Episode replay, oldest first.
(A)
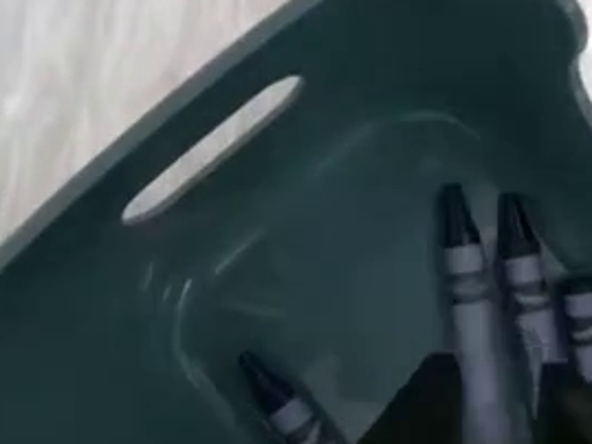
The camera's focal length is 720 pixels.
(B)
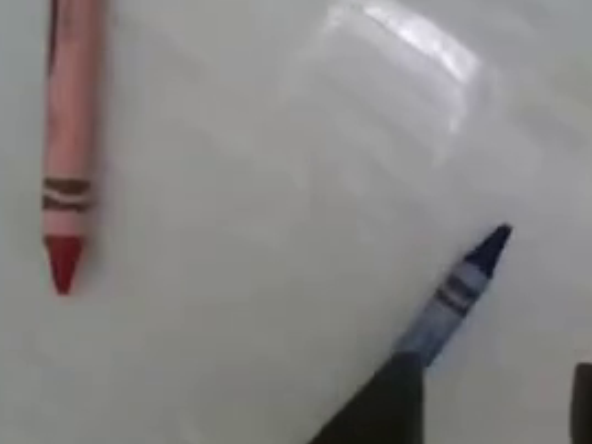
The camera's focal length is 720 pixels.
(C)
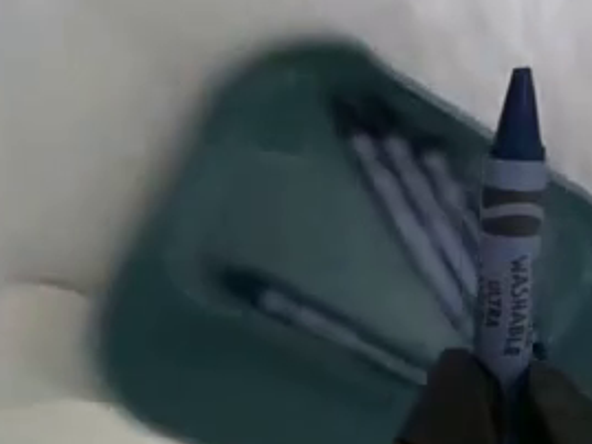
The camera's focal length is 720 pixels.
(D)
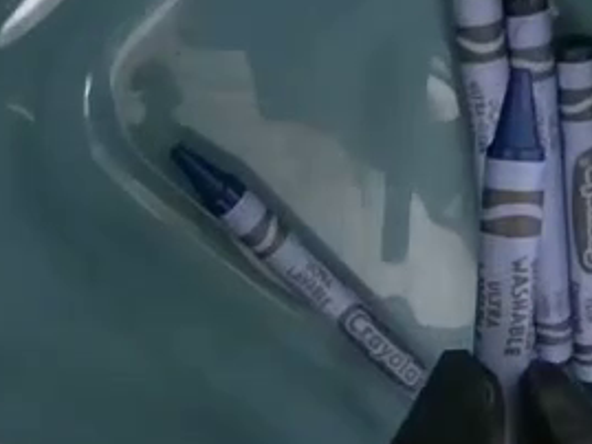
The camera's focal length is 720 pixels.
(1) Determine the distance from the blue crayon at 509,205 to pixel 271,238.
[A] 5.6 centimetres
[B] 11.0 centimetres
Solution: [A] 5.6 centimetres
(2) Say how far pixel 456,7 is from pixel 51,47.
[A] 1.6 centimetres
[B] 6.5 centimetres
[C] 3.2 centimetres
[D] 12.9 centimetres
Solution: [B] 6.5 centimetres
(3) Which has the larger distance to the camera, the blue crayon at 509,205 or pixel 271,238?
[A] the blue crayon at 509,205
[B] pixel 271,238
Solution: [B] pixel 271,238
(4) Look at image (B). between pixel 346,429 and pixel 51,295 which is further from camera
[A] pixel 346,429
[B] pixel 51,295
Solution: [B] pixel 51,295
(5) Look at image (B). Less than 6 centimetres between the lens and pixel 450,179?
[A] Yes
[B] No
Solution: [B] No
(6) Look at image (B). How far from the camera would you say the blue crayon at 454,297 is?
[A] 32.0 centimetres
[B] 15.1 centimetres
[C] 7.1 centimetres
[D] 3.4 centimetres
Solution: [B] 15.1 centimetres
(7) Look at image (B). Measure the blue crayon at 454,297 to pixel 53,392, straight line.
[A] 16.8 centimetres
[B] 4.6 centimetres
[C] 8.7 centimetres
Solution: [C] 8.7 centimetres
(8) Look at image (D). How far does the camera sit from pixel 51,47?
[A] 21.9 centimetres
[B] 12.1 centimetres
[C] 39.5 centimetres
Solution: [B] 12.1 centimetres
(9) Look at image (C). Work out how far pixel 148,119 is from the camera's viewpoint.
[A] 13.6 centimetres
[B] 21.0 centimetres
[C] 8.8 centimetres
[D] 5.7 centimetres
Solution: [B] 21.0 centimetres
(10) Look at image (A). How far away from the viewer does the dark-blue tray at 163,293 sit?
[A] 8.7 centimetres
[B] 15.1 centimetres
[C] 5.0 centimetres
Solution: [B] 15.1 centimetres
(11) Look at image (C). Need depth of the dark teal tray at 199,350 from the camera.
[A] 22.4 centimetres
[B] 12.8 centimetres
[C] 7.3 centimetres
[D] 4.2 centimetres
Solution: [A] 22.4 centimetres
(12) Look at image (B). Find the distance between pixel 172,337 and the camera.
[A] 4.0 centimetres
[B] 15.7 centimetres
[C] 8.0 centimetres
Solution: [B] 15.7 centimetres
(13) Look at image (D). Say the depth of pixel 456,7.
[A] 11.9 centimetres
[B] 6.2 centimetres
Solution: [A] 11.9 centimetres
